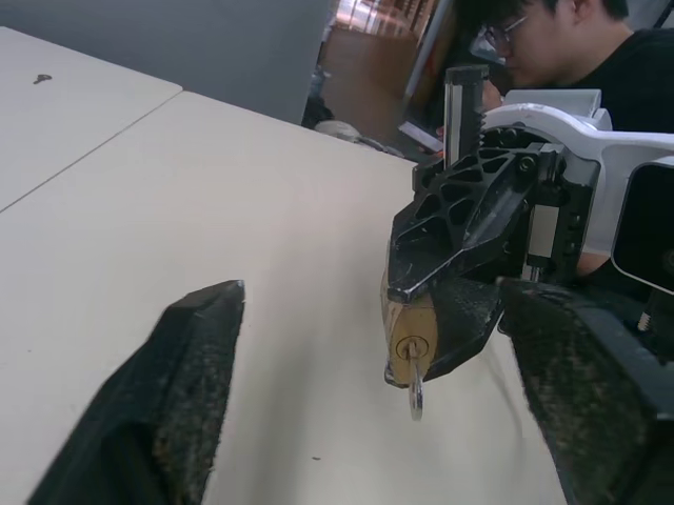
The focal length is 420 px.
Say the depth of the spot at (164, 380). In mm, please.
62
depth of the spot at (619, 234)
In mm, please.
141
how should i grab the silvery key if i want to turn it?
pinch it gently by its flat sides and twist without bending it.
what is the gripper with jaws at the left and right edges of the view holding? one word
nothing
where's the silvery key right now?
in the brass padlock
